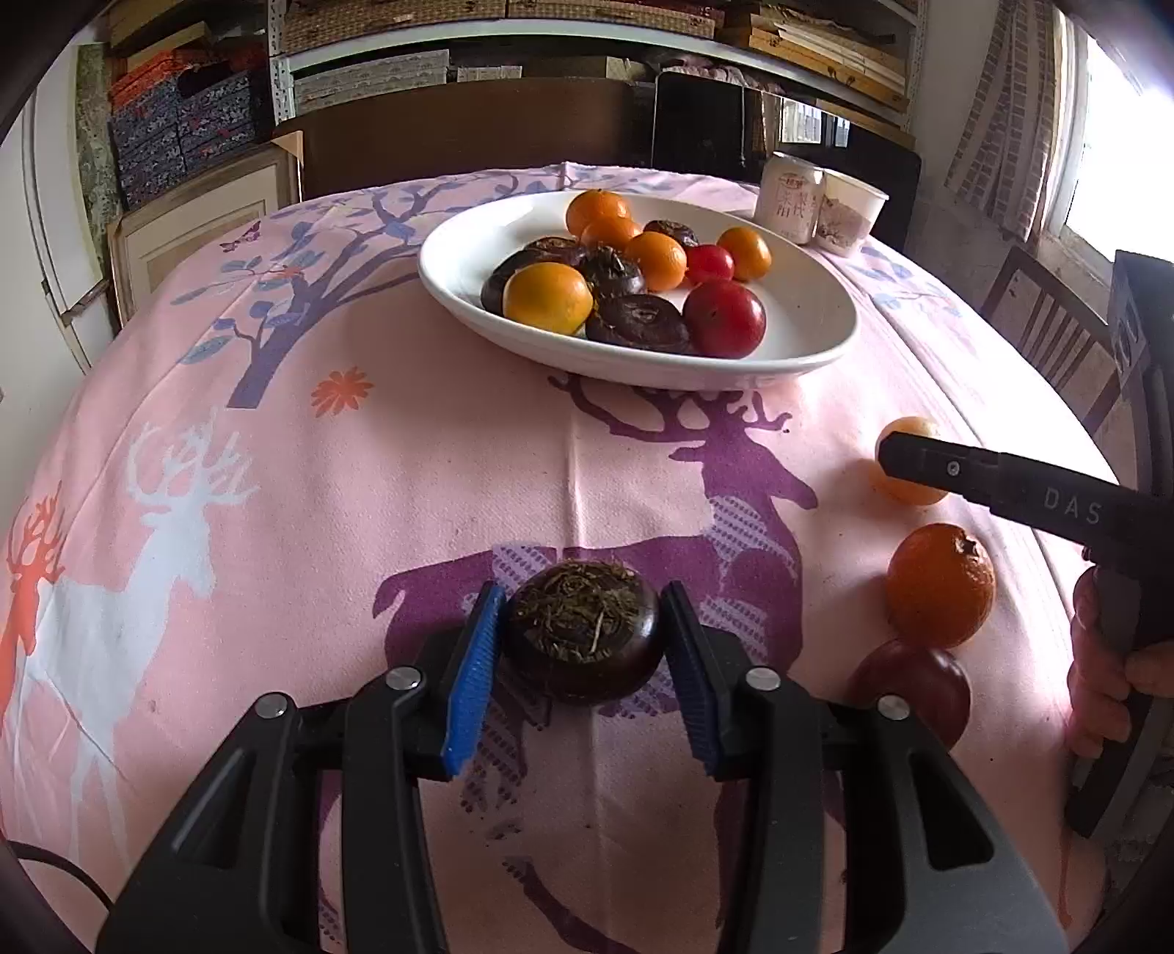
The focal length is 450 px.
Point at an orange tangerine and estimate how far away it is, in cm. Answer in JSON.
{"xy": [938, 583], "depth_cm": 10.5}
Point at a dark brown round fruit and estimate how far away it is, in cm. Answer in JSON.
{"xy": [580, 642], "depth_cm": 10.0}
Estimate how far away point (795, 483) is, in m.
0.168
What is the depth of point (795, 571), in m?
0.142
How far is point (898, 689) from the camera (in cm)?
9.2
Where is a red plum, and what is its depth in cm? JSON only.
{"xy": [913, 687], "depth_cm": 8.9}
